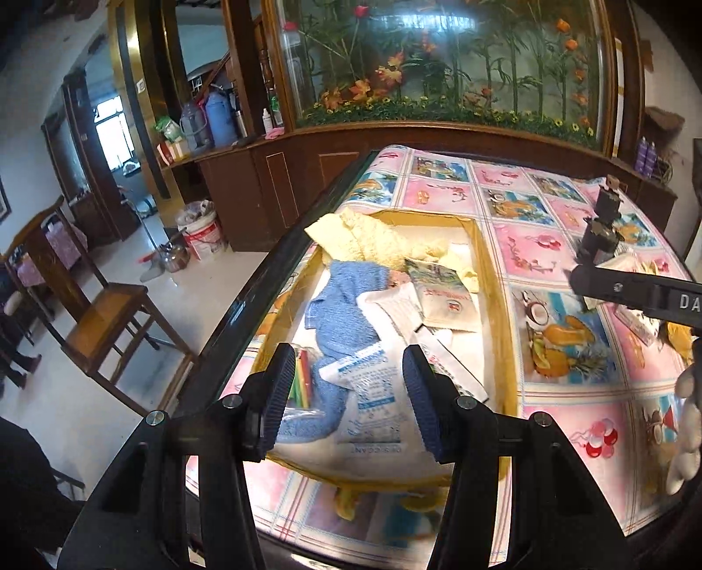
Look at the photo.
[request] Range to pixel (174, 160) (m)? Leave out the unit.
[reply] 1.44
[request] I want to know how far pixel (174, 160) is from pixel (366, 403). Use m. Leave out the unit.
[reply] 2.00
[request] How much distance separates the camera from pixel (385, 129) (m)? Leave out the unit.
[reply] 1.17
